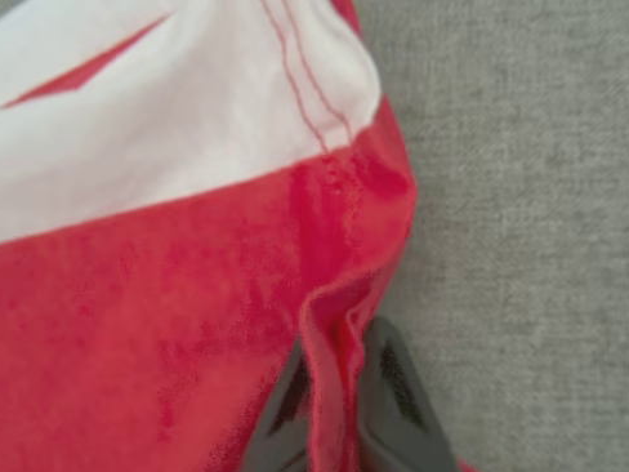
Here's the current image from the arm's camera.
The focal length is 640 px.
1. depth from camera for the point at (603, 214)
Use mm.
About 97 mm
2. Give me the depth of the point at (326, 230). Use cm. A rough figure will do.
About 10 cm
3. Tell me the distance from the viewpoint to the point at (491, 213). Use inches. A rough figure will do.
About 4 in
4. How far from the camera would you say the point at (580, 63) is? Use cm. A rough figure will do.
About 11 cm
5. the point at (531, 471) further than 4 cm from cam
Yes
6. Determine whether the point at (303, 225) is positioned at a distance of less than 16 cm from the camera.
Yes
